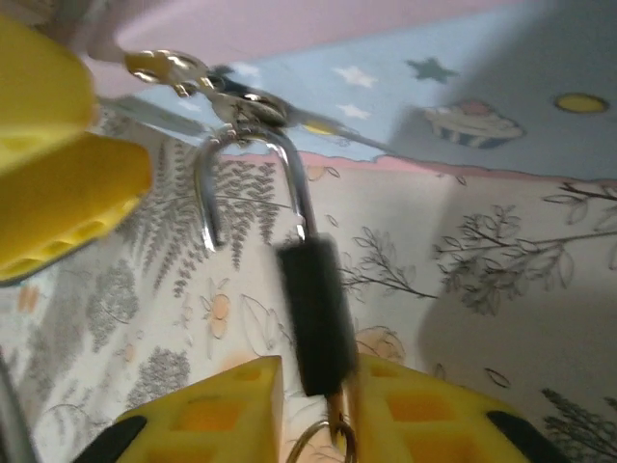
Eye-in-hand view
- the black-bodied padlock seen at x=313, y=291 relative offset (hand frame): 0.1 centimeters to the left, 2.4 centimeters up and 0.1 centimeters forward
